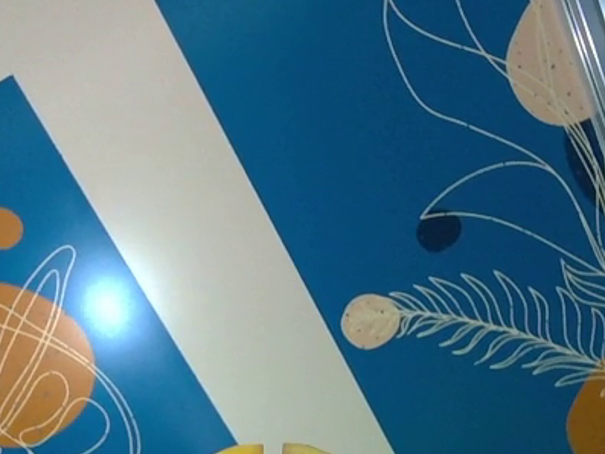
Camera-wise, the point at column 17, row 387 or the point at column 35, row 3, which is closer?
Answer:
point at column 35, row 3
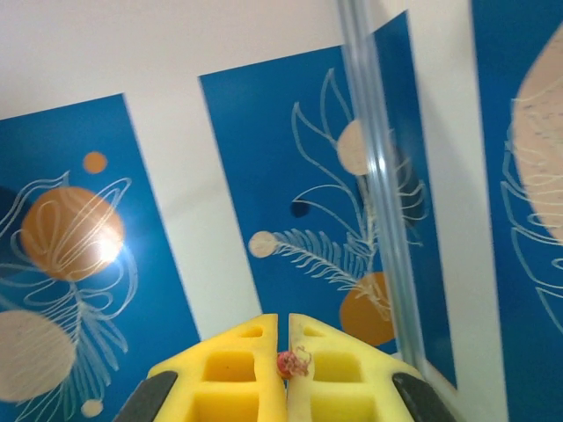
Camera-wise, the point at column 201, row 62 or the point at column 539, row 54, which is closer?
Answer:
point at column 539, row 54
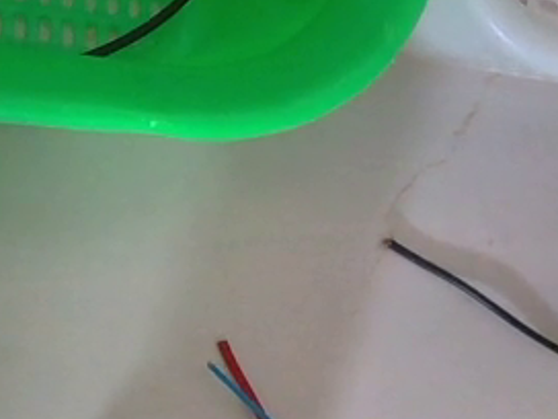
Camera-wise, the point at column 337, row 327 or the point at column 530, row 27, which is closer?
Answer:
point at column 530, row 27
